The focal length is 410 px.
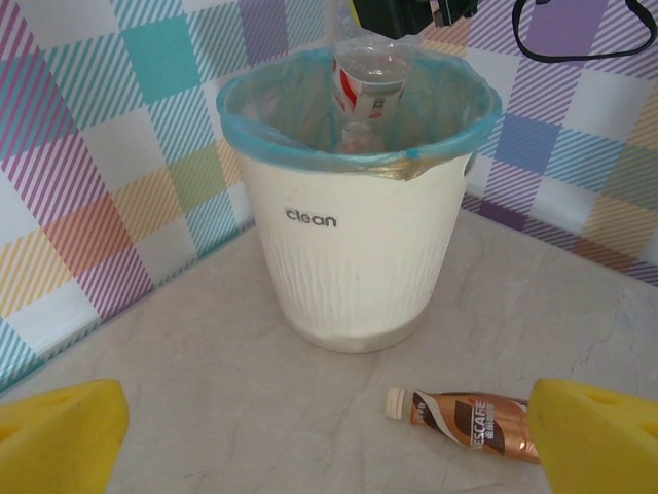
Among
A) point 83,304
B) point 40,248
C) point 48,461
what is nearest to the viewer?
point 48,461

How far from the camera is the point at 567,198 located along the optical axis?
671mm

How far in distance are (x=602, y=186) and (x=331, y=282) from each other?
0.490 m

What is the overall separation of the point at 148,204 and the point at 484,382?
0.506 metres

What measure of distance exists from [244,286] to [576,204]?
0.560 meters

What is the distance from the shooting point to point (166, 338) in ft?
1.812

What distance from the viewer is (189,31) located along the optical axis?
51.6 cm

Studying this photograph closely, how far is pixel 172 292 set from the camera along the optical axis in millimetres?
615

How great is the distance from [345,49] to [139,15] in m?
0.262

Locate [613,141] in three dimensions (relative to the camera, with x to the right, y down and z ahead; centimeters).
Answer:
(42.4, -15.6, 58.4)

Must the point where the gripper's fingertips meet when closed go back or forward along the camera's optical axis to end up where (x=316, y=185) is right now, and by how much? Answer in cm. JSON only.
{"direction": "forward", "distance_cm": 23.5}

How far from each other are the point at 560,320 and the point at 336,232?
379 mm

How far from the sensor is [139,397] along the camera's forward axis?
488 mm

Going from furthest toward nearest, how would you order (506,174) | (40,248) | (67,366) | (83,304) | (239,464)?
1. (506,174)
2. (83,304)
3. (67,366)
4. (40,248)
5. (239,464)

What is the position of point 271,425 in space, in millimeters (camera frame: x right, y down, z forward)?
(-58, 201, 456)

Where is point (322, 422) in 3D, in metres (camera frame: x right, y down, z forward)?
(-0.001, 0.198, 0.457)

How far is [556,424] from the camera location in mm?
83

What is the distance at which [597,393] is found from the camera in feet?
0.265

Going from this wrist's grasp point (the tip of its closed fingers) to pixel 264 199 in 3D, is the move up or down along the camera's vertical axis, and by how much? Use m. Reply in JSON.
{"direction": "up", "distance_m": 0.081}

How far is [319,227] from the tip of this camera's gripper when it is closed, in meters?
0.280

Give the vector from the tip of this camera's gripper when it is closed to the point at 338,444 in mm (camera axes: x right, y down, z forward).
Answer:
(16, 178, 346)

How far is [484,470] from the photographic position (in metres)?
0.411

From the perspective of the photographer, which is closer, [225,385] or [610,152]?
[225,385]

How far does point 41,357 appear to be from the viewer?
54.4cm

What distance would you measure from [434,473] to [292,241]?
0.280 meters

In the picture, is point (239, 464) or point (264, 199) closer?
point (264, 199)
